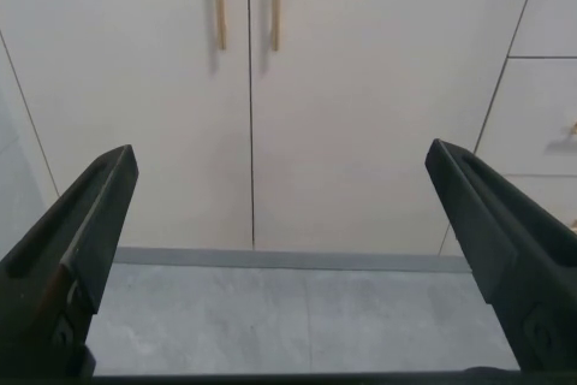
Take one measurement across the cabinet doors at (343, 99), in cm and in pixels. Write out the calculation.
Actual span ≈ 40.9 cm
Opposite edges: (253, 97), (488, 103)
Span in pixels = √((488 - 253)² + (103 - 97)²) = 235 px
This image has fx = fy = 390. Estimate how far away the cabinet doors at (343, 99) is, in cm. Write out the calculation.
Distance = focal length × actual span / span in pixels = 390 × 40.9 / 235 = 67.9 cm
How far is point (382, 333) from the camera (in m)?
0.862
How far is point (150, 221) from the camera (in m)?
0.853
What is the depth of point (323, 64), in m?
0.644
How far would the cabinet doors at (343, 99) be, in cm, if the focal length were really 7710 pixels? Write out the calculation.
Distance = focal length × actual span / span in pixels = 7710 × 40.9 / 235 = 1341.9 cm
